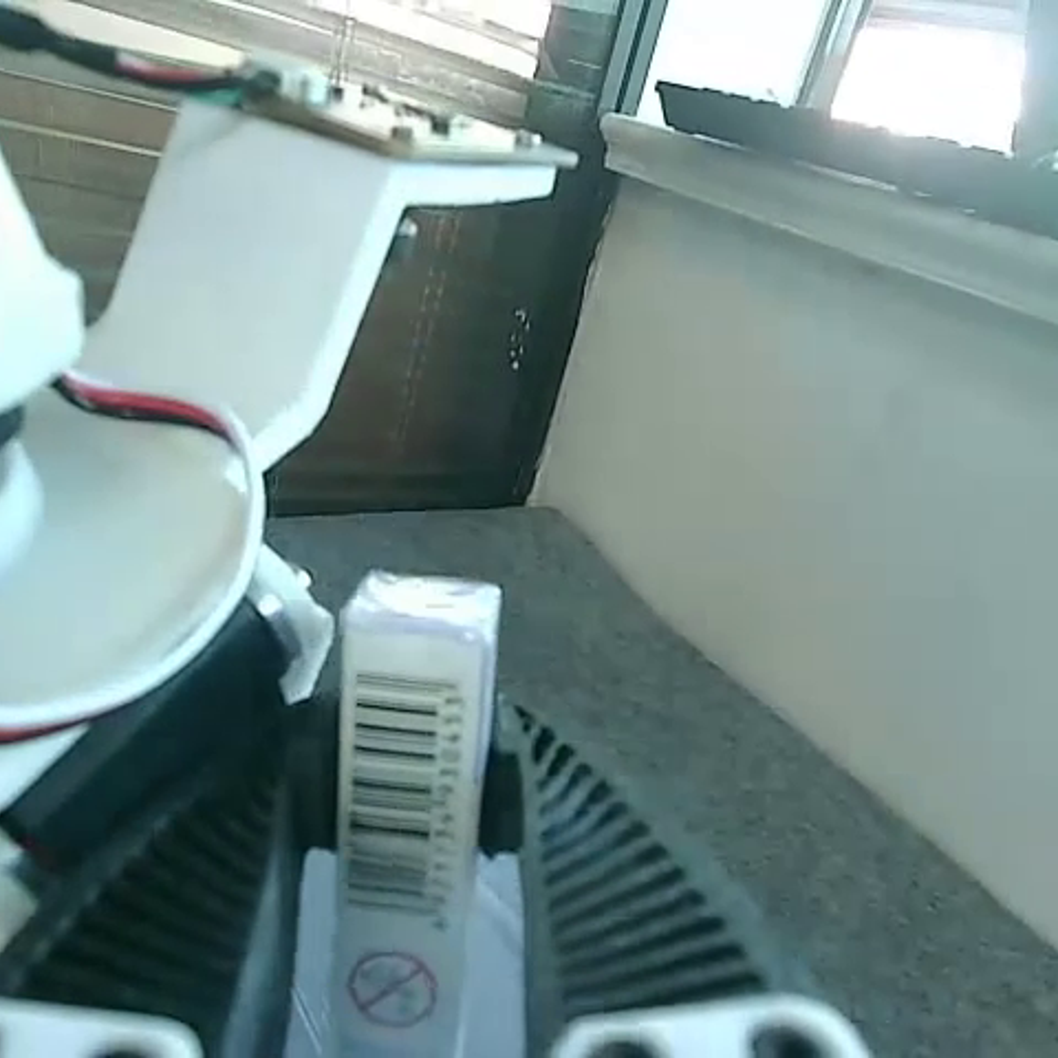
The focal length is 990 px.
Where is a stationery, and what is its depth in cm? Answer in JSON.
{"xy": [415, 761], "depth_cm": 11.1}
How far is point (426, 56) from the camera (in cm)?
59.6
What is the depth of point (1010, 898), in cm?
44.8
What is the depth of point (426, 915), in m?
0.117
